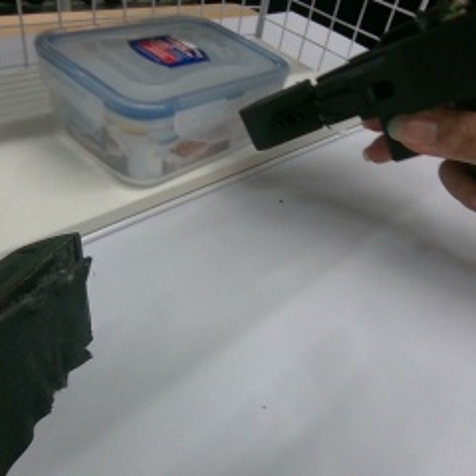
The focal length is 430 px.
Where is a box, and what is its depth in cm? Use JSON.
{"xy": [153, 82], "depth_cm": 21.1}
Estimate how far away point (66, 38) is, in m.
0.23
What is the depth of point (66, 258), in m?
0.08
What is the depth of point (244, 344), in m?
0.19
